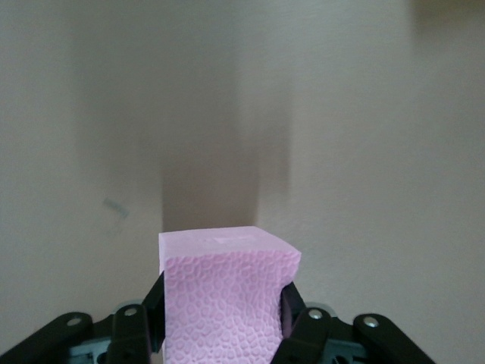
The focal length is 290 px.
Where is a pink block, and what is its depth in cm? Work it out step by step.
Pixel: (228, 274)
Edges: (165, 295), (279, 295)
Apparent span = 279 - 165 = 114 px
True span: about 5.2 cm
Distance = focal length * true span / apparent span = 290 * 5.2 / 114 = 13.2 cm
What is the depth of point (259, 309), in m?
0.137
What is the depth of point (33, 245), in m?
0.218
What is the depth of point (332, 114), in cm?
20.4
